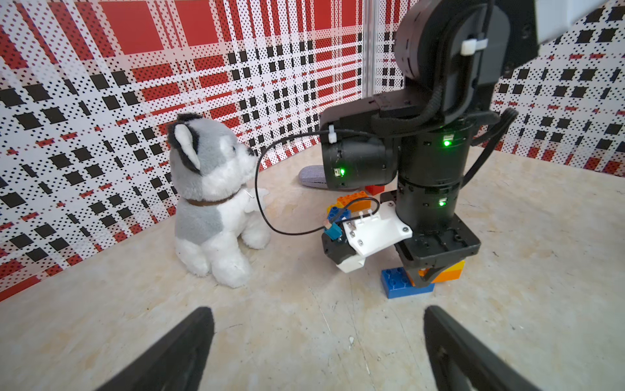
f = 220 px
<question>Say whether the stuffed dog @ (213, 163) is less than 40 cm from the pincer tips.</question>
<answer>Yes</answer>
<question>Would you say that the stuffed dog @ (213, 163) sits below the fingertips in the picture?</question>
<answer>No</answer>
